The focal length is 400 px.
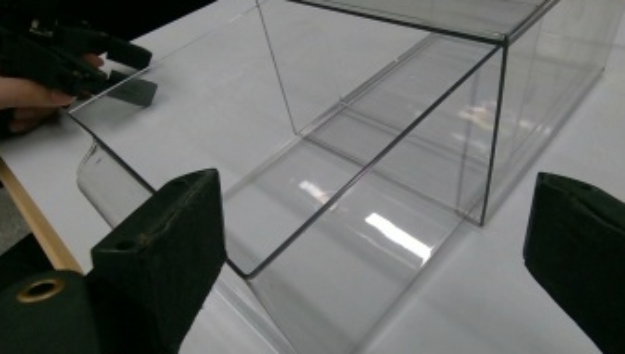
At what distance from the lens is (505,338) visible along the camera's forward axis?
0.572ft

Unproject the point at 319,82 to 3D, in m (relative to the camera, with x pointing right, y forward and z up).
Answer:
(0.006, 0.287, 0.067)

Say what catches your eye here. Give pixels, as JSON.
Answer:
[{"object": "box", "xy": [412, 76]}]

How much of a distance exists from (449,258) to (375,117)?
0.135 metres

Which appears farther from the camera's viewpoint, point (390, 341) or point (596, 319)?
point (390, 341)

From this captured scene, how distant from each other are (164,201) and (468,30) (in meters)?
0.131

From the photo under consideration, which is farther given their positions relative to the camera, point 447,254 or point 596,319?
point 447,254

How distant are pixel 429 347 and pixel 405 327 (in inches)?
0.56

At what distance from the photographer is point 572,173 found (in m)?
0.233

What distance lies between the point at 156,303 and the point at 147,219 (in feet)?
0.049

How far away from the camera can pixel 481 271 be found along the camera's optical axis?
0.656ft

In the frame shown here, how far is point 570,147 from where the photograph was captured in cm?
24.7

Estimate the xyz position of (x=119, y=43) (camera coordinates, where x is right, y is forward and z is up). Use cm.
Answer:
(-19.8, 42.9, 13.8)

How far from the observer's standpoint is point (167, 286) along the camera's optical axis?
0.071m

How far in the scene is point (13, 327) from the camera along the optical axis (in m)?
0.056

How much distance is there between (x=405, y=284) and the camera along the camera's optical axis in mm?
198

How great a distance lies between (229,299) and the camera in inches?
8.61

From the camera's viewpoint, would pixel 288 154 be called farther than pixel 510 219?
Yes
